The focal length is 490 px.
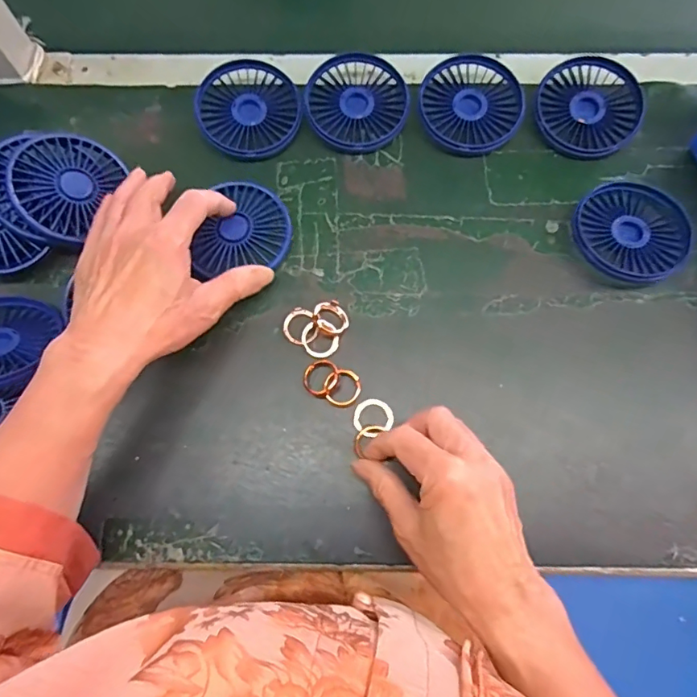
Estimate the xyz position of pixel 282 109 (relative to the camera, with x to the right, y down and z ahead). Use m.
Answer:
(-0.056, -0.205, 0.422)

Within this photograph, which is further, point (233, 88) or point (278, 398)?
point (233, 88)

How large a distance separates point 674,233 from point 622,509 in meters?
0.213

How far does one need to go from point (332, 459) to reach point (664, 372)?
25.6 cm

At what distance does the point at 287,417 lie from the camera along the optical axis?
1.191ft

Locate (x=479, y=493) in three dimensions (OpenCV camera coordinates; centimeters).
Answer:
(7.5, 8.4, 28.4)

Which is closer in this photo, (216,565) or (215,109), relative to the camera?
(216,565)

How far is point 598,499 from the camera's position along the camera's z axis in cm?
34.8

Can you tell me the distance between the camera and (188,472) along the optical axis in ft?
1.175

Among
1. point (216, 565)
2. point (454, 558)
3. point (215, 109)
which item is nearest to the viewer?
point (454, 558)

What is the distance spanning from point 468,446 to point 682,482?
0.568 feet

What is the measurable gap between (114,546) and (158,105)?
364 mm

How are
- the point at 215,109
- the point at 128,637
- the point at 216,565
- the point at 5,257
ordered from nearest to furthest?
the point at 128,637 < the point at 216,565 < the point at 5,257 < the point at 215,109

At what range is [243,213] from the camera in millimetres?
393

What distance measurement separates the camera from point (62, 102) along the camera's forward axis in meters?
0.432

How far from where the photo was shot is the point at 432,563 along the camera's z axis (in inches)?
11.23

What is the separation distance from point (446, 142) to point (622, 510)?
1.028ft

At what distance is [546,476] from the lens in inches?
13.82

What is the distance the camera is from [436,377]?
37.3 cm

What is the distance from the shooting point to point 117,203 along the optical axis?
1.126 feet

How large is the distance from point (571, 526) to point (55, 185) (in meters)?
0.448

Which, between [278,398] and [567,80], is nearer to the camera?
[278,398]

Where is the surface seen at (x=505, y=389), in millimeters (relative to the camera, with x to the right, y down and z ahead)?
(118, 31, 369)
